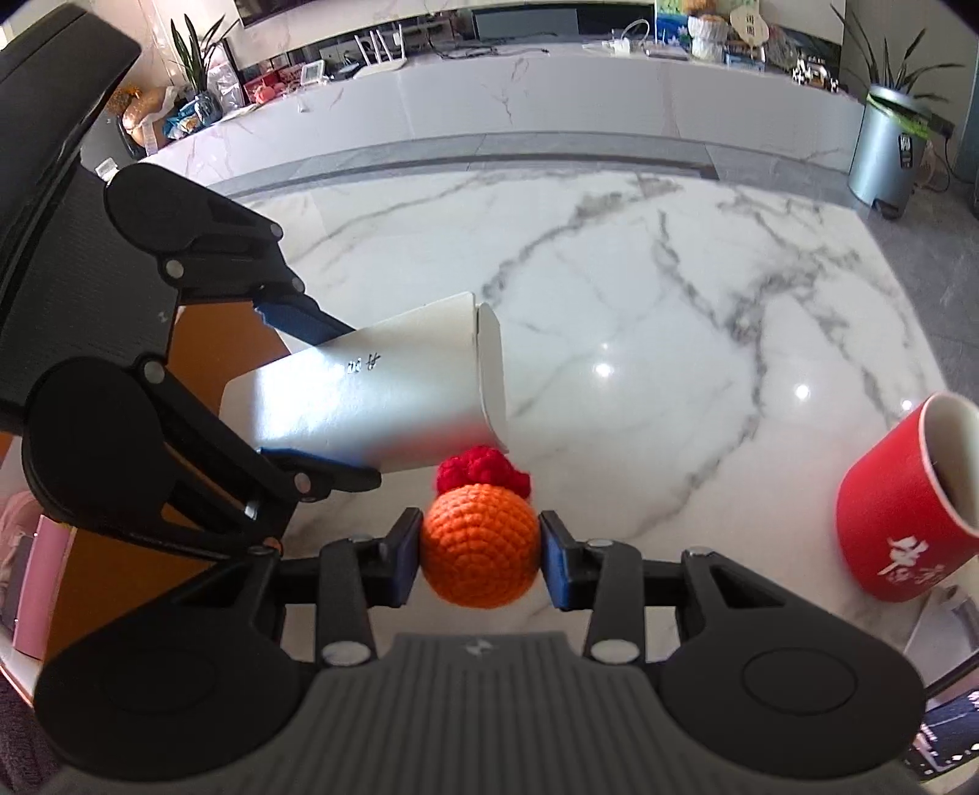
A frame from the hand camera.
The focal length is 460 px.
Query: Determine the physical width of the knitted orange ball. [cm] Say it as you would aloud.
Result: Three centimetres.
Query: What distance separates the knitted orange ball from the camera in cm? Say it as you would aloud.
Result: Eleven centimetres.
